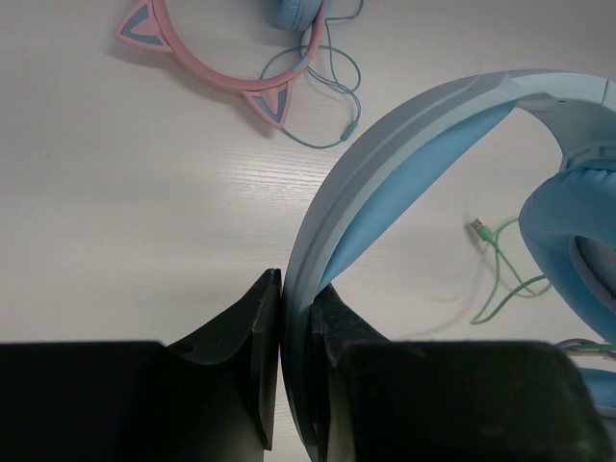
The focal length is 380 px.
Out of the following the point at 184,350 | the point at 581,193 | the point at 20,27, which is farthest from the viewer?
the point at 20,27

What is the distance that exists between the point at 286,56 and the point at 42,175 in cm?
26.9

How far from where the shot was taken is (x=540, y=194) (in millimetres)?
161

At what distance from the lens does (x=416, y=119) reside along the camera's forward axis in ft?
0.359

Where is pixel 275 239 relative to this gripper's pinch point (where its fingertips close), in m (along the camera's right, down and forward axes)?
(-0.031, -0.013, 0.246)

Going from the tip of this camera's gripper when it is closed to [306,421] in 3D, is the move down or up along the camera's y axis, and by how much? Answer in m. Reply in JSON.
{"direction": "down", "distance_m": 0.043}

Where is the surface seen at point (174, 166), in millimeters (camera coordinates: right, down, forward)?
(-133, -68, 367)

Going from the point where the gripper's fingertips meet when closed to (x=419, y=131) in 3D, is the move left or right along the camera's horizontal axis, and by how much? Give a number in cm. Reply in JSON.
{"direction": "right", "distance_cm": 3.6}

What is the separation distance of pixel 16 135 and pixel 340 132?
31.0cm

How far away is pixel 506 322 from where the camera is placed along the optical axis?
1.606ft

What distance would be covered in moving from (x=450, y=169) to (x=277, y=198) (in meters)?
0.231

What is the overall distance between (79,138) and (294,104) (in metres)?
0.214

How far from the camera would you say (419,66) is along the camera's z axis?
473 mm

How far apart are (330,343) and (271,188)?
0.333 m

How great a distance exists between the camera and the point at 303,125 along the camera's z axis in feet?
1.362

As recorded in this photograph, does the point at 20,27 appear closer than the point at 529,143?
Yes

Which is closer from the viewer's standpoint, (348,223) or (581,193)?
(348,223)

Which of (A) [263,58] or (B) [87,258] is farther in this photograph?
(A) [263,58]

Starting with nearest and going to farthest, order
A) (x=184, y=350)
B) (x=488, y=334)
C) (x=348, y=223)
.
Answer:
(x=184, y=350), (x=348, y=223), (x=488, y=334)

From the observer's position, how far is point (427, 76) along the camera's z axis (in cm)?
47.6

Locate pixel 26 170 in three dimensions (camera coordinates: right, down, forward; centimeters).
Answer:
(-24.9, -5.7, 32.6)

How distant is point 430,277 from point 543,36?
410 mm

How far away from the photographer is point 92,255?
0.338m

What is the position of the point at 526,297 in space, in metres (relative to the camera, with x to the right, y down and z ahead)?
(0.291, 0.083, 0.504)

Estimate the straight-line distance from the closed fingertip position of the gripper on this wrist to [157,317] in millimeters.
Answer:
253

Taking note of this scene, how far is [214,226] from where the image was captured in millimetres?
376

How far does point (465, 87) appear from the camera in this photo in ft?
0.372
